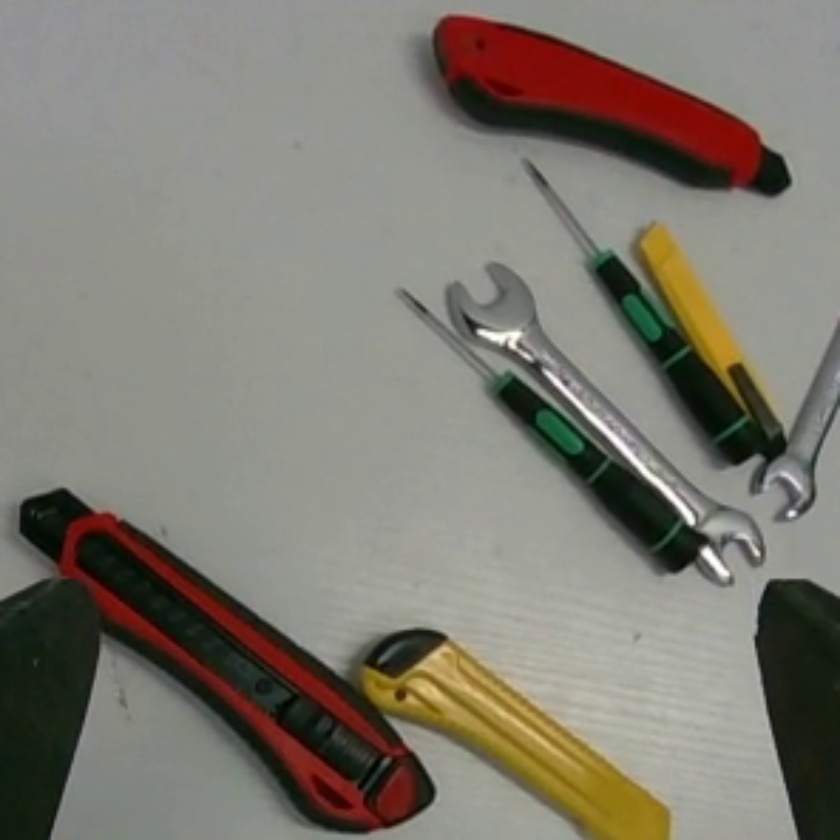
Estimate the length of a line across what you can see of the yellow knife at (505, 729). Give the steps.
True size ≈ 12.1 cm
Opposite edges: (373, 649), (667, 827)
Size in the image = √((667 - 373)² + (827 - 649)²) = 344 px
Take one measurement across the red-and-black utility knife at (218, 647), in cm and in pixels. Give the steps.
True size ≈ 15.0 cm
Opposite edges: (53, 492), (401, 819)
Size in the image = √((401 - 53)² + (819 - 492)²) = 478 px
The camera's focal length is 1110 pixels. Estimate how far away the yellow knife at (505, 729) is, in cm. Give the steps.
Distance from the camera = focal length · true size / size in the image = 1110 · 12.1 / 344 = 39.0 cm
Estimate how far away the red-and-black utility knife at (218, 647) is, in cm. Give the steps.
Distance from the camera = focal length · true size / size in the image = 1110 · 15.0 / 478 = 34.8 cm
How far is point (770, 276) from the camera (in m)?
0.46
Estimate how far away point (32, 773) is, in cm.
12.9
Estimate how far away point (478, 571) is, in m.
0.39
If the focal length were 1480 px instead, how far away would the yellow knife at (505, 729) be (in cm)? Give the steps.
Distance from the camera = focal length · true size / size in the image = 1480 · 12.1 / 344 = 52.1 cm
